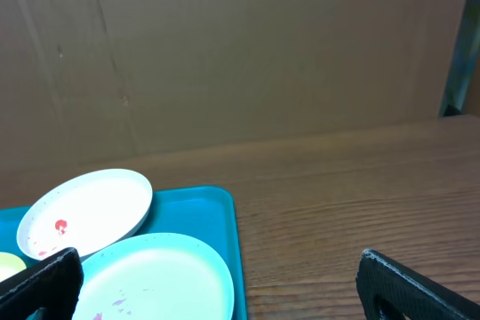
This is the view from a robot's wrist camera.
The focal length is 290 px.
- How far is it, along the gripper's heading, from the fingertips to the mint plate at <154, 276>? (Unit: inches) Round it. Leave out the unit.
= 6
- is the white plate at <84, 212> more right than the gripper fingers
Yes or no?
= no
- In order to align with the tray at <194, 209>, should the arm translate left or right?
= left
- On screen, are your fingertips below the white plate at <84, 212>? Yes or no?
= yes
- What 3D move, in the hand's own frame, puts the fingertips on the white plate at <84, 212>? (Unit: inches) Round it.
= left 8; down 7; forward 11
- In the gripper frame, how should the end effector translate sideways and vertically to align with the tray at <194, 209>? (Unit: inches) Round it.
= left 1; down 7
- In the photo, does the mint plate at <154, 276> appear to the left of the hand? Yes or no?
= yes
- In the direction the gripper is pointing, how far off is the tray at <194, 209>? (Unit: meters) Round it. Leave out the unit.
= 0.29
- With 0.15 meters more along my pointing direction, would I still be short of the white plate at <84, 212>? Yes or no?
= yes
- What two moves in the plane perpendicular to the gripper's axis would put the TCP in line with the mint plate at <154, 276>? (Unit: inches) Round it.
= left 3; down 7
